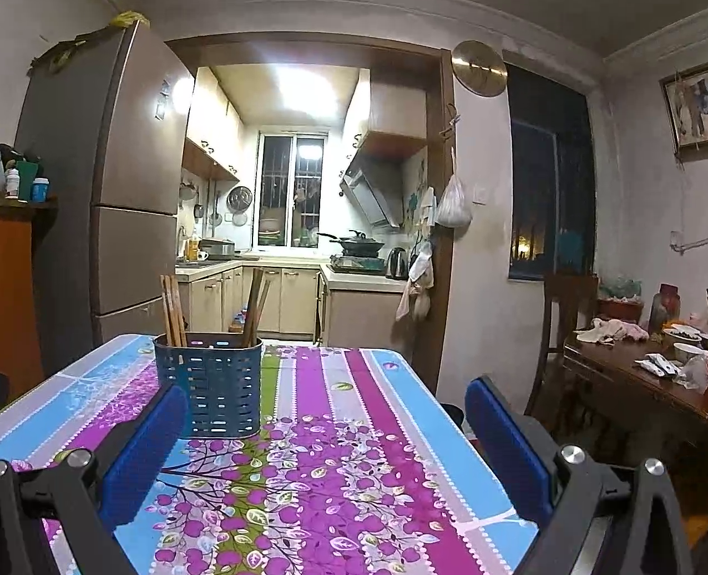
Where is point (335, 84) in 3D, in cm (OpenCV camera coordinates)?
(-12.5, -170.1, 248.1)

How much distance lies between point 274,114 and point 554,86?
8.831ft

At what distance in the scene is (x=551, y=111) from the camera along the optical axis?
1754 mm

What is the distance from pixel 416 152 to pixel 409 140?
0.848 ft

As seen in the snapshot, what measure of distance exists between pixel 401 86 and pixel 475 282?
123.3 cm

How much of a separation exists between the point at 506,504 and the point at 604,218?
230.0cm

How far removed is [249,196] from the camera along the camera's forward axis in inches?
140.79

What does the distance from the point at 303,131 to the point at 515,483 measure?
404.4 centimetres

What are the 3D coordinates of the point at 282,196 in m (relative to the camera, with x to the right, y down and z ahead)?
(-0.813, -1.061, 3.781)

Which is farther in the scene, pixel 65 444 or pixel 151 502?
pixel 65 444

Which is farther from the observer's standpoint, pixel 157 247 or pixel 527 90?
pixel 527 90

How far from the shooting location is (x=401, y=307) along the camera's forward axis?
1.83 metres

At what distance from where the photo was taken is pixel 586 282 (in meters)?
1.71

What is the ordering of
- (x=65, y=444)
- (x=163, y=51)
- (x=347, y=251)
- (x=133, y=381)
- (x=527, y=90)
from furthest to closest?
1. (x=347, y=251)
2. (x=527, y=90)
3. (x=163, y=51)
4. (x=133, y=381)
5. (x=65, y=444)

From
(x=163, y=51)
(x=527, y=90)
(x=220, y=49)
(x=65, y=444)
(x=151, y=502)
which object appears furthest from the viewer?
(x=527, y=90)

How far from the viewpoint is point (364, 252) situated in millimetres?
2548

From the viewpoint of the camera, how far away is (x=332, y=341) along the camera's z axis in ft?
6.36

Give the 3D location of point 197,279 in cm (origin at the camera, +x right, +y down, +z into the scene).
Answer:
(-95.5, -4.9, 193.7)

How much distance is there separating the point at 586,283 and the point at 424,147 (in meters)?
1.33

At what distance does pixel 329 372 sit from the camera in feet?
2.39

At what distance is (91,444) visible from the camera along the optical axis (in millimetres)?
331

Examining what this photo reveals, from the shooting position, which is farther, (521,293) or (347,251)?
(347,251)

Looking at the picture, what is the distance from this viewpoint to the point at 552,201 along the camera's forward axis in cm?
180.9
